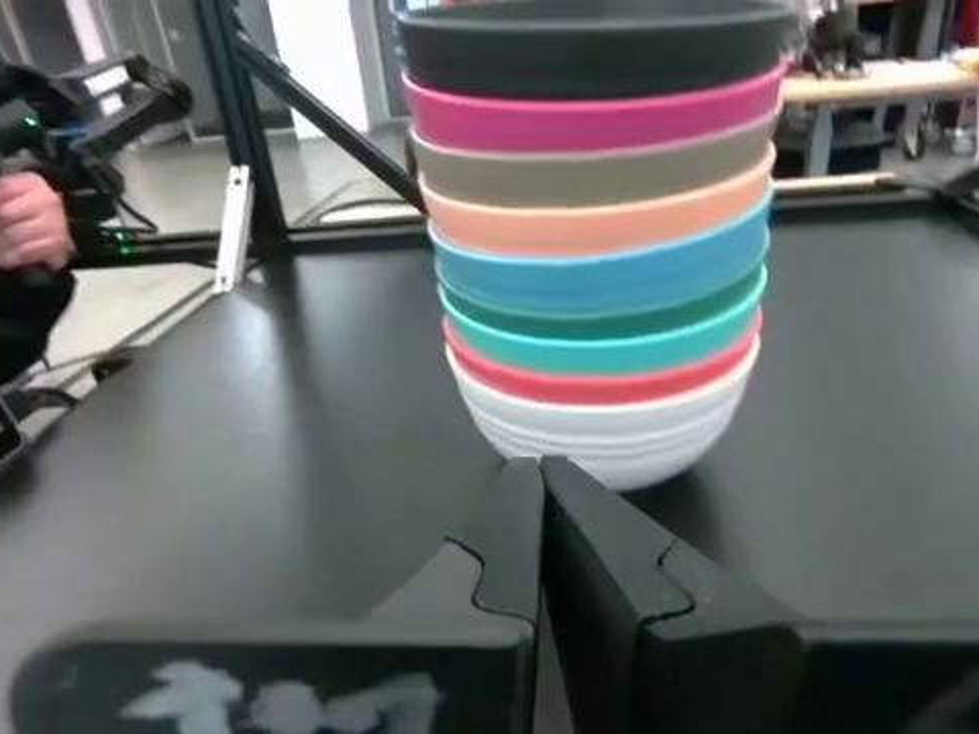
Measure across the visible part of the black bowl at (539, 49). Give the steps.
Real size ≈ 13.4 cm
Edges: (404, 49), (784, 49)
Size in pixels = 784 - 404 = 380 px
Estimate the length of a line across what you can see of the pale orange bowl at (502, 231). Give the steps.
Real size ≈ 13.0 cm
Edges: (437, 228), (766, 189)
Size in pixels = √((766 - 437)² + (228 - 189)²) = 331 px
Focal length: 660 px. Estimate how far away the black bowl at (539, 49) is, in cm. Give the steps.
Distance = focal length × real size / size in pixels = 660 × 13.4 / 380 = 23.3 cm
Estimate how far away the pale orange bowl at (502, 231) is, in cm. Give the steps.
Distance = focal length × real size / size in pixels = 660 × 13.0 / 331 = 25.9 cm
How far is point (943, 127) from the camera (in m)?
4.905
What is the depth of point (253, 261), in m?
0.810
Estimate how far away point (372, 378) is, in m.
0.496
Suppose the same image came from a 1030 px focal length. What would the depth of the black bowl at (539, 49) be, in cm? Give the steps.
Distance = focal length × real size / size in pixels = 1030 × 13.4 / 380 = 36.3 cm
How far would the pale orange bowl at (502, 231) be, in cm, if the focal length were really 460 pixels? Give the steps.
Distance = focal length × real size / size in pixels = 460 × 13.0 / 331 = 18.1 cm
